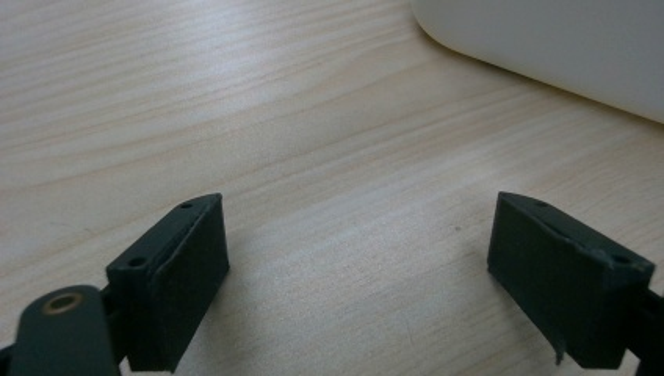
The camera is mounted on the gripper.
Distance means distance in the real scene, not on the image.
| point (x=312, y=75) / point (x=251, y=74) distance | 2.6 cm |
| estimated depth of point (x=24, y=251) | 10.4 cm |
| which farther point (x=367, y=284) or point (x=566, y=94) | Point (x=566, y=94) |
| point (x=133, y=232) compared to point (x=312, y=75), nearer | Point (x=133, y=232) |
| spatial distance point (x=566, y=94) to point (x=367, y=284) | 11.6 cm |
| range point (x=133, y=232) to point (x=24, y=251) | 3.2 cm |
